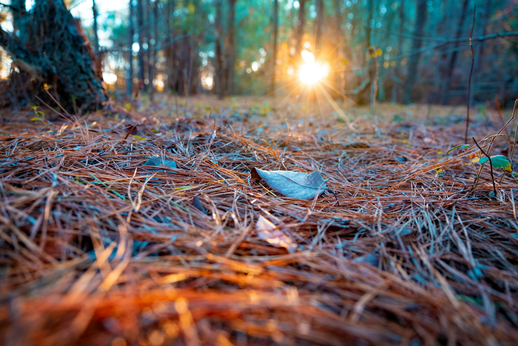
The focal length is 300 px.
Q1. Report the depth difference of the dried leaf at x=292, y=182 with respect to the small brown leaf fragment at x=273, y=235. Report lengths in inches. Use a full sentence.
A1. The depth gap between the small brown leaf fragment at x=273, y=235 and the farther dried leaf at x=292, y=182 is 3.7 in.

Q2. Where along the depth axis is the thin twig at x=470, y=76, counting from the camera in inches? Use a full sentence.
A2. Looking through the camera, the thin twig at x=470, y=76 is about 20.4 in away.

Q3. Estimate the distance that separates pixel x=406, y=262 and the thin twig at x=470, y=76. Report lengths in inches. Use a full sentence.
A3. Between pixel x=406, y=262 and the thin twig at x=470, y=76, the distance is 17.2 in.

